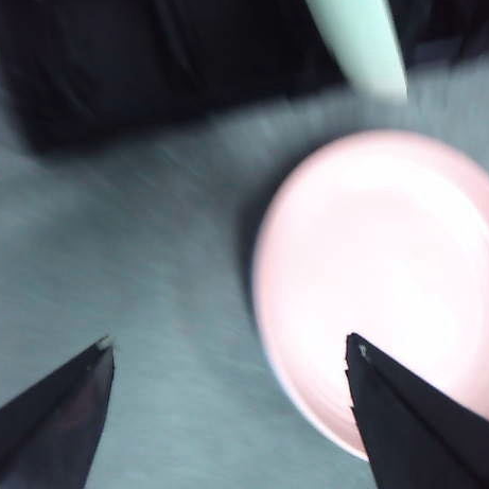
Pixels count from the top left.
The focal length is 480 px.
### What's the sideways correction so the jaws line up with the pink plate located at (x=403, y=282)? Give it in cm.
11.6 cm to the right

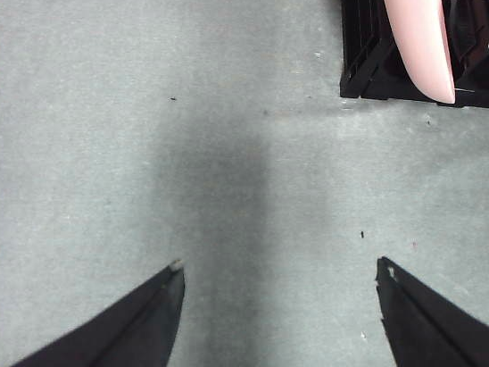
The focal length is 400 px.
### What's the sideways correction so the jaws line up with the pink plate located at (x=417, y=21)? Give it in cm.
7.2 cm to the right

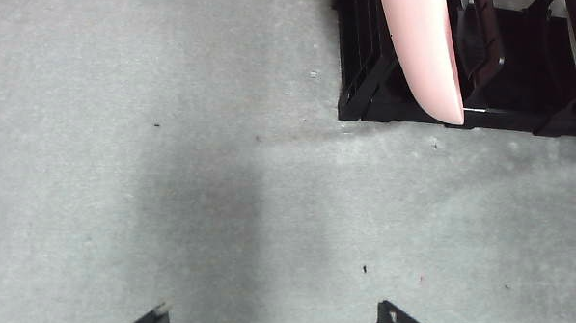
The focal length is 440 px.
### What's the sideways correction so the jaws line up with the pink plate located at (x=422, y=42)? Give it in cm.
7.2 cm to the right

